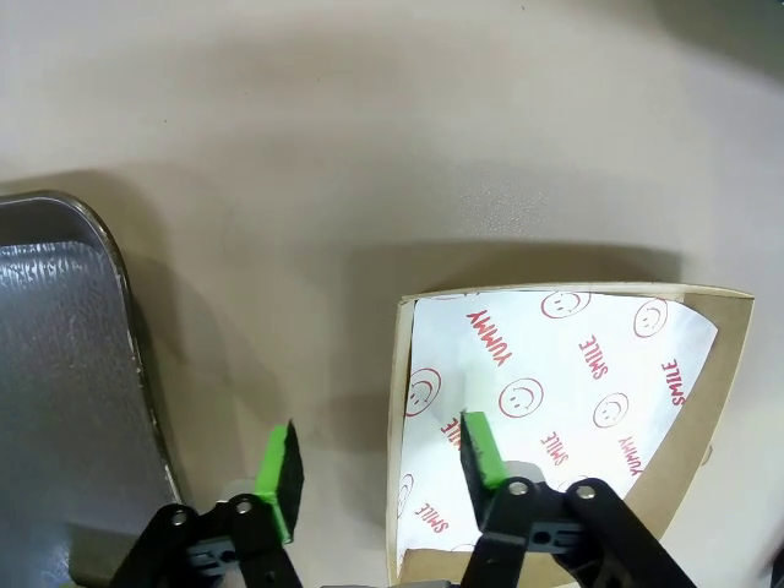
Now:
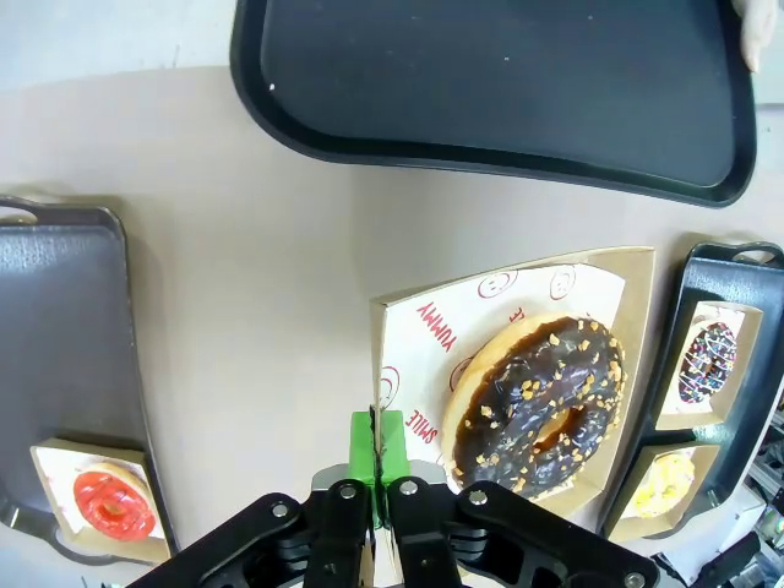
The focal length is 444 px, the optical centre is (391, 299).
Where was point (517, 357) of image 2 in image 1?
moved
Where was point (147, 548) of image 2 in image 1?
out of view
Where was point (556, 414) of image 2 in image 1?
out of view
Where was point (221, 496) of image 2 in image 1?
out of view
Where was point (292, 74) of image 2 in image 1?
out of view
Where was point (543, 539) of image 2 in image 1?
on the gripper
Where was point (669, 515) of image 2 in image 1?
out of view
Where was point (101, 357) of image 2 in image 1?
[117, 494]
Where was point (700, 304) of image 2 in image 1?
out of view
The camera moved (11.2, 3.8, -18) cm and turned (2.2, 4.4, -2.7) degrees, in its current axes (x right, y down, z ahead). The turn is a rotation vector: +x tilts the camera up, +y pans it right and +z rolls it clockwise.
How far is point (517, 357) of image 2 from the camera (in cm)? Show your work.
In image 1: it moved, so can't triangulate
Estimated depth ≈ 14.5 cm
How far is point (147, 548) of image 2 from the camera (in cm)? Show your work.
In image 1: out of view, so can't triangulate
Estimated depth ≈ 37.3 cm
